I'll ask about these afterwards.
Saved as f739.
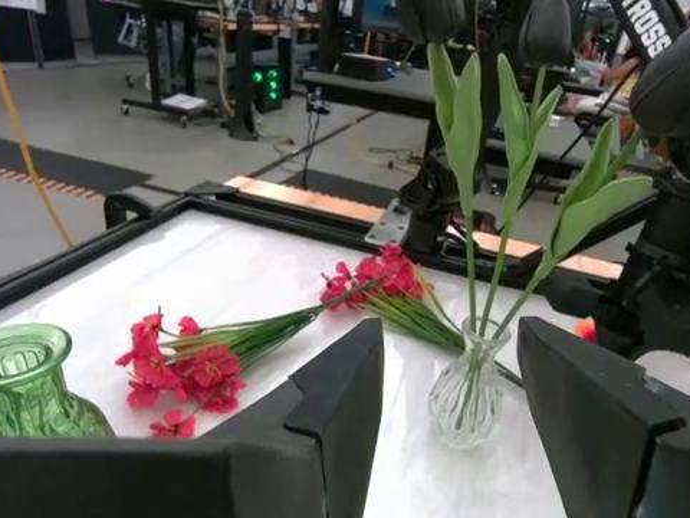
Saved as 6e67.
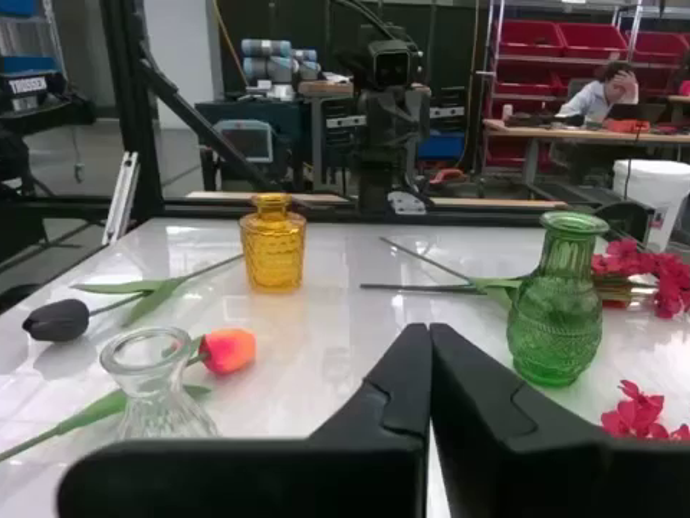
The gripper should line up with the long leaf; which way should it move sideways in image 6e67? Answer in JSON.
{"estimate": "left"}

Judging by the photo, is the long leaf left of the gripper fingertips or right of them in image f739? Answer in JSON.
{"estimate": "right"}

